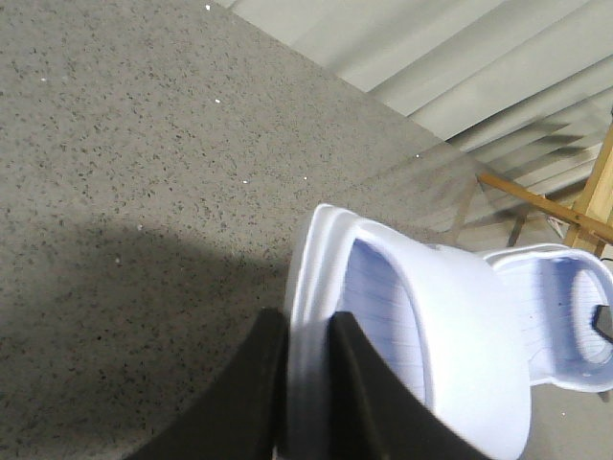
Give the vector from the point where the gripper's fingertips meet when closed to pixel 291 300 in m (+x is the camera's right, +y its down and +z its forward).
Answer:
(-0.003, -0.011, 0.002)

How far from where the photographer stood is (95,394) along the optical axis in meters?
0.212

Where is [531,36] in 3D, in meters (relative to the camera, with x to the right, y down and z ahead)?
(0.290, -0.226, 0.619)

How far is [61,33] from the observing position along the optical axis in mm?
276

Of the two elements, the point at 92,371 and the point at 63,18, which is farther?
the point at 63,18

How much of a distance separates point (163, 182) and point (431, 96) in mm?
522

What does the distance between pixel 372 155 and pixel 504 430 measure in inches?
17.45

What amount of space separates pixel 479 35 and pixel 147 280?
52.7 centimetres

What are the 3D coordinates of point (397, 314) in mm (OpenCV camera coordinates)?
(32, 37, 167)

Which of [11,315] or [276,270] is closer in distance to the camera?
[11,315]

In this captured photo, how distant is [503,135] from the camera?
97.7 centimetres

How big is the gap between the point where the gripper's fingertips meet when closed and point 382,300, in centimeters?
5.7

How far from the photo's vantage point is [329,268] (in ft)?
0.420

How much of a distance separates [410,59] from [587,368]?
436 mm

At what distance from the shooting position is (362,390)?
7.9 cm

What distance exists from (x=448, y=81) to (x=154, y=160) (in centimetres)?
50.5

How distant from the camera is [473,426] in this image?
14.6cm

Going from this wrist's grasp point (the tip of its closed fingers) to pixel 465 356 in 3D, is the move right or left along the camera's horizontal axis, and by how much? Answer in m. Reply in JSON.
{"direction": "right", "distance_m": 0.051}

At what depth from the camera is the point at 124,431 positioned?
0.708 feet

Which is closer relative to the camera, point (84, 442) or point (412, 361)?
point (412, 361)

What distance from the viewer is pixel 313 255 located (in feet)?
0.428

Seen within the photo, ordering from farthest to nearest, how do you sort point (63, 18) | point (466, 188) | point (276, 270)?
point (466, 188) > point (276, 270) > point (63, 18)

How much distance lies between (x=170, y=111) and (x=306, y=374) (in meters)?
0.261

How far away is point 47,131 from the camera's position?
0.244 metres

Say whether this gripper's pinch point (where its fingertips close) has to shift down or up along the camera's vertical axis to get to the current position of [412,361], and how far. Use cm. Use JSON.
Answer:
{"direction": "down", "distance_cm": 1.8}

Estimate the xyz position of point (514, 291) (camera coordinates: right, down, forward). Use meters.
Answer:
(0.111, 0.043, 0.255)

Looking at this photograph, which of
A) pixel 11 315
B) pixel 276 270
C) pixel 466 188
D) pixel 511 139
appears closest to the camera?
pixel 11 315
